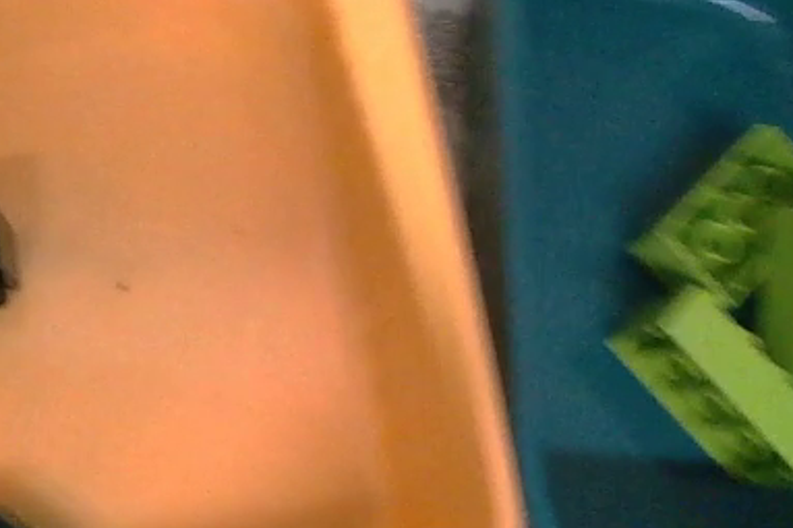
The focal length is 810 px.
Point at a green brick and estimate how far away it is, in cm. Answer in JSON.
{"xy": [696, 359], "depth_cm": 24.0}
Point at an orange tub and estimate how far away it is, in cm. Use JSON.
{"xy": [112, 11], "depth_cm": 26.1}
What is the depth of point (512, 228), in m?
0.20
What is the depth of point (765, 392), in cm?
24.0
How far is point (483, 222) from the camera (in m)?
0.23
